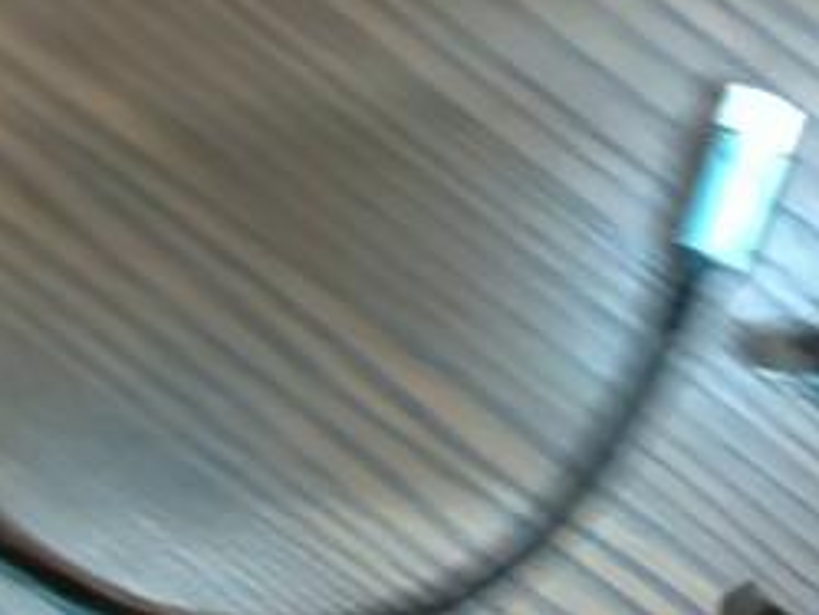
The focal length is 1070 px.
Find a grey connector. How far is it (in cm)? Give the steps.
Location: (758, 126)
Edge pixels: (712, 262), (768, 94)
Span in the image = sqrt((768 - 712)^2 + (262 - 94)^2) = 177 px
Actual span ≈ 3.0 cm
Distance = focal length * actual span / span in the image = 1070 * 3.0 / 177 = 18.1 cm
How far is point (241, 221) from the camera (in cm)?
19.2
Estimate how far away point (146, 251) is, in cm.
19.4
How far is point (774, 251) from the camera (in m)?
0.185
